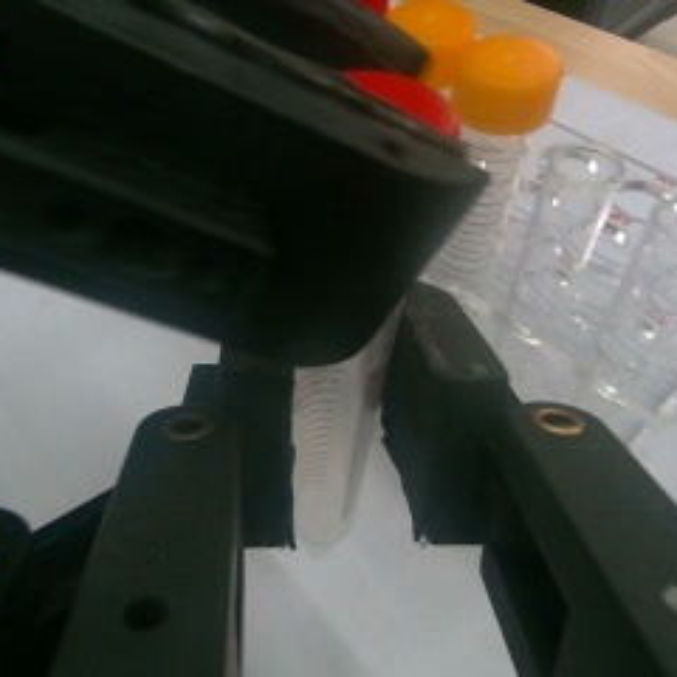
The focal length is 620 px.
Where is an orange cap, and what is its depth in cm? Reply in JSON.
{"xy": [511, 74], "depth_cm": 12.0}
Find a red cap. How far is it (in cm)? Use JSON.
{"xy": [418, 100], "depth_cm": 8.2}
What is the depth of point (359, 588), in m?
0.179
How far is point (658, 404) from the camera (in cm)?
13.2
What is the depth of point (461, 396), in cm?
7.6
